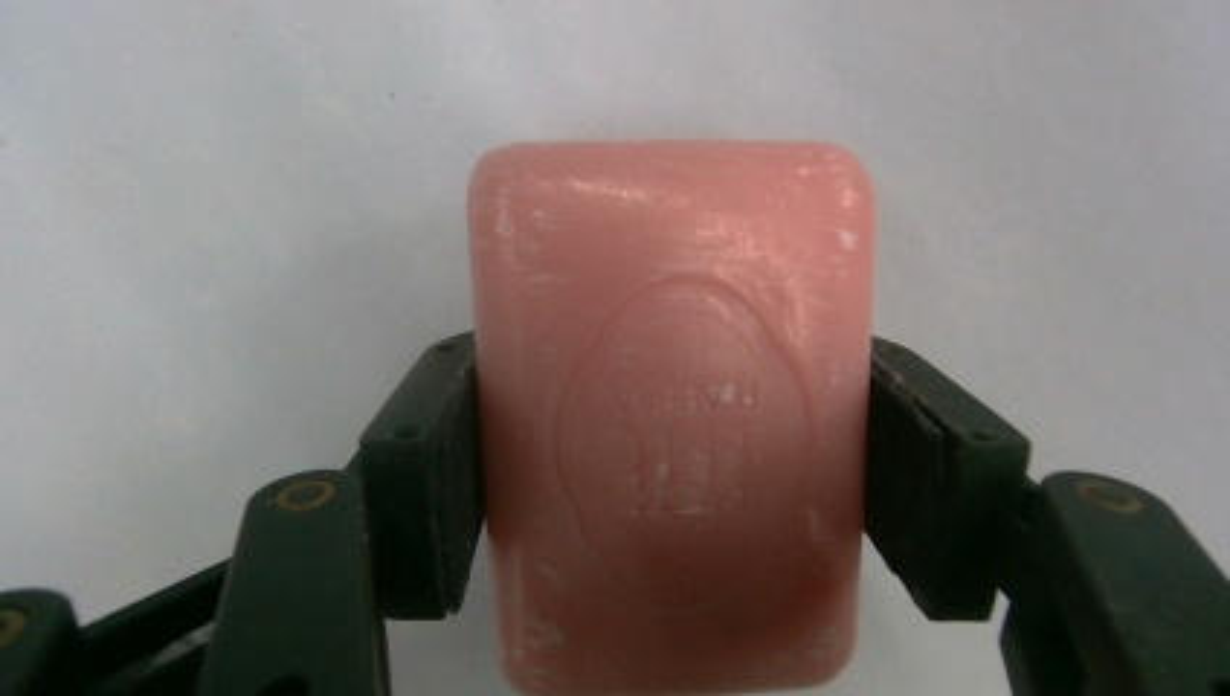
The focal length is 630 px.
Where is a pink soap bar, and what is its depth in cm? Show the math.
Location: (671, 253)
Edge pixels: (483, 417), (863, 417)
Size in pixels = 863 - 483 = 380 px
Real size ~ 5.0 cm
Depth = focal length * real size / size in pixels = 630 * 5.0 / 380 = 8.3 cm
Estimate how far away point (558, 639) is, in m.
0.08
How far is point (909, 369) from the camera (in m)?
0.08
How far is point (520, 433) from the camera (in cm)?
8.1
